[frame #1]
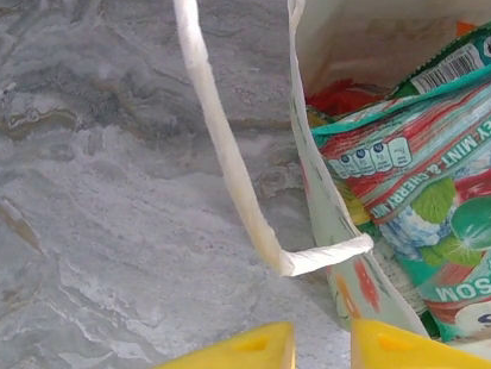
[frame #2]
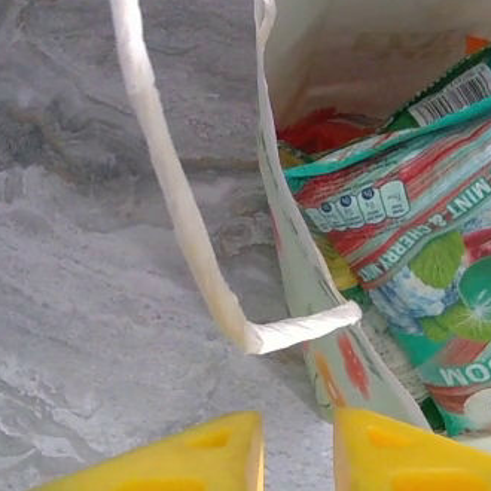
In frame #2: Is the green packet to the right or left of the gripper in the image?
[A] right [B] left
A
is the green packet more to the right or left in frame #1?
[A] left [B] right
B
